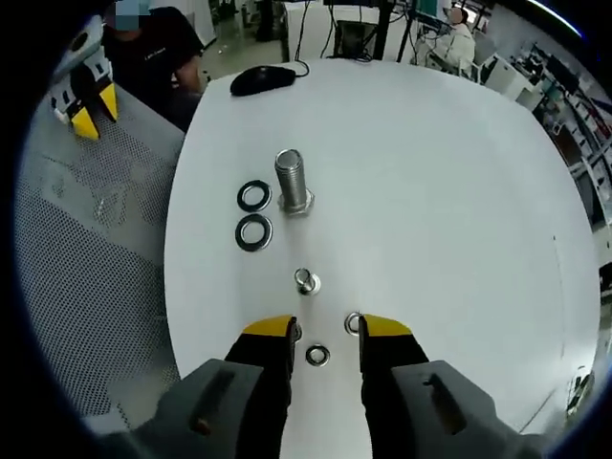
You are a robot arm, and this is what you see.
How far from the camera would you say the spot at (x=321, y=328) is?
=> About 15.1 cm.
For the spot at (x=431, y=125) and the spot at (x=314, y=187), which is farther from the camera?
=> The spot at (x=431, y=125).
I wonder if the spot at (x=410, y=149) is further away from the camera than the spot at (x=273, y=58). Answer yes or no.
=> No.
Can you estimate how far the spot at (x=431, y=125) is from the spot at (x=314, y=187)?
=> About 21.4 cm.
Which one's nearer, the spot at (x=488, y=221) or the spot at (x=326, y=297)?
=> The spot at (x=326, y=297).
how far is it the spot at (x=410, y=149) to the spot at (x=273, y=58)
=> About 267.7 cm.
